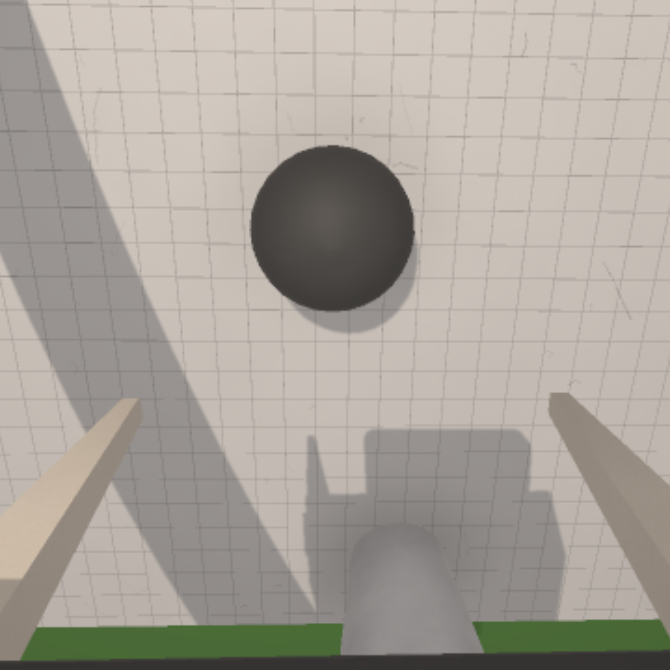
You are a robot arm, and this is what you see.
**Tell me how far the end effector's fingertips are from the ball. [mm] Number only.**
122

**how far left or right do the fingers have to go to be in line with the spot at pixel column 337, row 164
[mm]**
left 2

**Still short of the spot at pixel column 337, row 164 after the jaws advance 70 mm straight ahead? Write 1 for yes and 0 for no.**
1

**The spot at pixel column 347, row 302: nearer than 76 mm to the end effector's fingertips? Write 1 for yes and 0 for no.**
0

